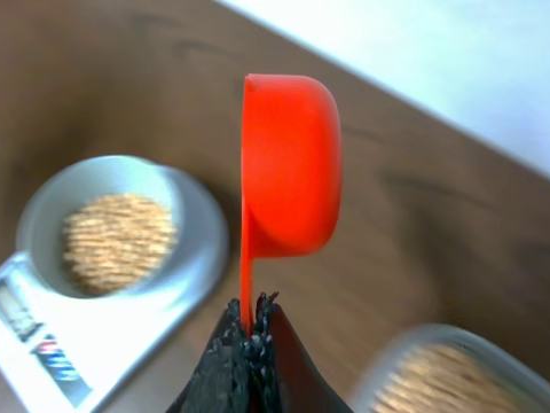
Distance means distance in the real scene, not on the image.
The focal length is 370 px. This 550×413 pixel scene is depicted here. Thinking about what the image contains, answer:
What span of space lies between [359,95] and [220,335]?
0.406m

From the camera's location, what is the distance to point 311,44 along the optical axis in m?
0.468

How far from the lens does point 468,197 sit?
1.250 feet

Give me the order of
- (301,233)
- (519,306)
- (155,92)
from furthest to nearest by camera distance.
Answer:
(155,92) → (519,306) → (301,233)

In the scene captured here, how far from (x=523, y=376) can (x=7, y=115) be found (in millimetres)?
560

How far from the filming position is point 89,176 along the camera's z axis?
0.986 feet

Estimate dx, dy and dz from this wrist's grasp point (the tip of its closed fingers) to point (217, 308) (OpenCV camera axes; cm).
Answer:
(-4.3, 5.6, 23.2)

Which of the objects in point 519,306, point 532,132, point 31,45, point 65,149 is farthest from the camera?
point 31,45

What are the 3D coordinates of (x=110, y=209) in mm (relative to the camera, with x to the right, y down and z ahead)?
(-145, 3, 315)

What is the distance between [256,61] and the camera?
0.469m

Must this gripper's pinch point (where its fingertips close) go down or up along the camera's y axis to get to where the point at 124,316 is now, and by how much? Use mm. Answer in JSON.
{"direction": "down", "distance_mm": 56}

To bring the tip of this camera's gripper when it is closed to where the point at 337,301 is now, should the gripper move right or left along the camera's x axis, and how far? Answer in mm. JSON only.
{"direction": "right", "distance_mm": 63}

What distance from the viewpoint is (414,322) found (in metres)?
0.325

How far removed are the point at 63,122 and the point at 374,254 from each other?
0.379 meters

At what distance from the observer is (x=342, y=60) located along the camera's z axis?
1.493 feet

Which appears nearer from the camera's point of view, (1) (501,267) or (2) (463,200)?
(1) (501,267)

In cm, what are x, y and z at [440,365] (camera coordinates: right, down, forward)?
(10.8, 10.5, 25.5)

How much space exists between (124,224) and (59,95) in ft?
0.812

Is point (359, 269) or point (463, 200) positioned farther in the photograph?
point (463, 200)

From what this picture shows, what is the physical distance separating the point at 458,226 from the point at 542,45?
16.1cm

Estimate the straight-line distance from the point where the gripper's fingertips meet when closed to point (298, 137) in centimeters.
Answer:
5.6

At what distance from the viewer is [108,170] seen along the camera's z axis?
0.995 ft

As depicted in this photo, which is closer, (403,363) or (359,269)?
(403,363)

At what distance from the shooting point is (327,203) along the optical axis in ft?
0.338

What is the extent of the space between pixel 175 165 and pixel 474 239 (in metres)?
0.303

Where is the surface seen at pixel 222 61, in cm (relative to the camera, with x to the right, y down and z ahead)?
(-6.7, -18.5, 46.9)

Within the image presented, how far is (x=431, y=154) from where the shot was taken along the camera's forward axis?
40.5cm
